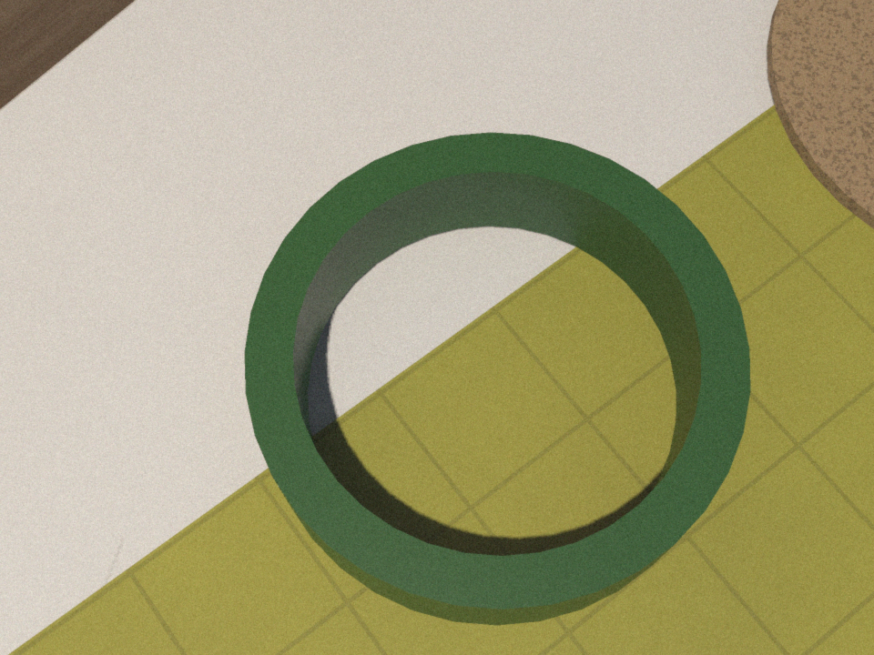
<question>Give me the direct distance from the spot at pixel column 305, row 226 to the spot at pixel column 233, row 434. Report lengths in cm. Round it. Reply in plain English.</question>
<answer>Straight line: 5 cm.</answer>
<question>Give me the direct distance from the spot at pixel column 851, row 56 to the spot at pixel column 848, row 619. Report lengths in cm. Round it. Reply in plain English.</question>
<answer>Straight line: 13 cm.</answer>
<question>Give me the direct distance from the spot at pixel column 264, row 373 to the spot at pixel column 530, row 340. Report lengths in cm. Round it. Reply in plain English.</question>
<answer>Straight line: 6 cm.</answer>
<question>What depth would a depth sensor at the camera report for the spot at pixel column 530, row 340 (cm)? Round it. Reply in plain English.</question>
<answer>About 23 cm.</answer>
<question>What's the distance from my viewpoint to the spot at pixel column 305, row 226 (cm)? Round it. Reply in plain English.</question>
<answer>22 cm.</answer>
